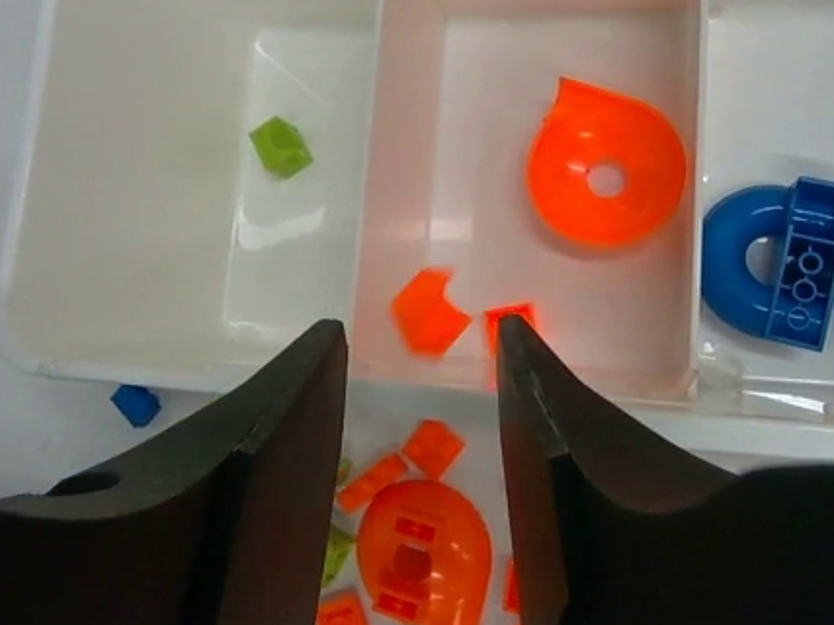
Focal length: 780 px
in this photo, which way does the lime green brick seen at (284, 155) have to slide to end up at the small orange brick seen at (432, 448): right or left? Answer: Right.
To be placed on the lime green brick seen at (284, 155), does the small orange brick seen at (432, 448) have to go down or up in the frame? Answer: Up.
